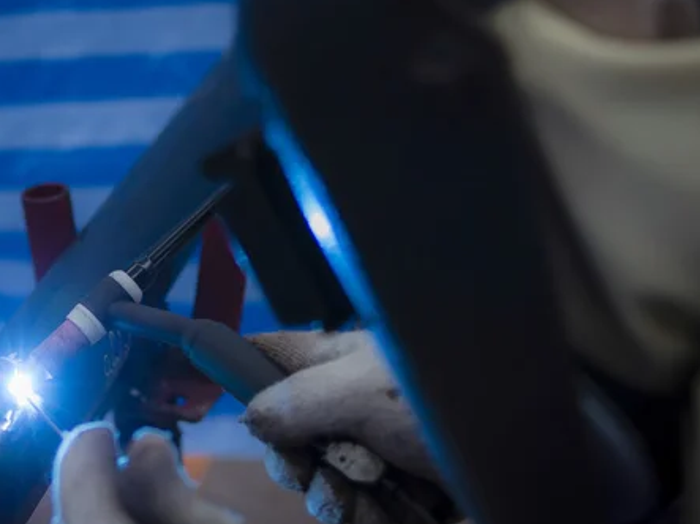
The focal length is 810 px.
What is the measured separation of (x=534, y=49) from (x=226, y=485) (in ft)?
3.16

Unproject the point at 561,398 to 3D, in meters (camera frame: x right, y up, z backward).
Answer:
(0.07, -0.05, -0.29)

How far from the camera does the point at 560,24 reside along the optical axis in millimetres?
281

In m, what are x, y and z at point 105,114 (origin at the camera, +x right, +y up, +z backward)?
(-0.35, 0.21, -1.13)

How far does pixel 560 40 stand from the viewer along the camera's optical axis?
10.9 inches

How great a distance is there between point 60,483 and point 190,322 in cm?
12

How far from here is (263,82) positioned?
0.86ft

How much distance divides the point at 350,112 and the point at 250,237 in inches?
5.2

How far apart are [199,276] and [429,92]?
637mm

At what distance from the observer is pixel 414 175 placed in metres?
0.26

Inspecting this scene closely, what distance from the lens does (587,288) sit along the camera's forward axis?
300 mm

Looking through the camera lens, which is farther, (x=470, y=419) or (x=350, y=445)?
(x=350, y=445)

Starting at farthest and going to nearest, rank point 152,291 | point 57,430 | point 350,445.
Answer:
point 152,291 → point 57,430 → point 350,445

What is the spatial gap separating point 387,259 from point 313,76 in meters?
0.06

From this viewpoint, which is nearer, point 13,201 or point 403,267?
point 403,267

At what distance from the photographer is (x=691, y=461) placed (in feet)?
1.09

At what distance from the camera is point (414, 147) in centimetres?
26

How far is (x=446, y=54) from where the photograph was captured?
0.25m

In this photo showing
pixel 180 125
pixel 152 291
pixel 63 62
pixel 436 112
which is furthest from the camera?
pixel 63 62

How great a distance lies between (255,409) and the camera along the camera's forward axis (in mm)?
423

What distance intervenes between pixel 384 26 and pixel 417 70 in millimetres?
16

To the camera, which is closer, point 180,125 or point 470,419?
point 470,419

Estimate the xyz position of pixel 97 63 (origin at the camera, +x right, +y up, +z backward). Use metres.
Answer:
(-0.35, 0.27, -1.11)
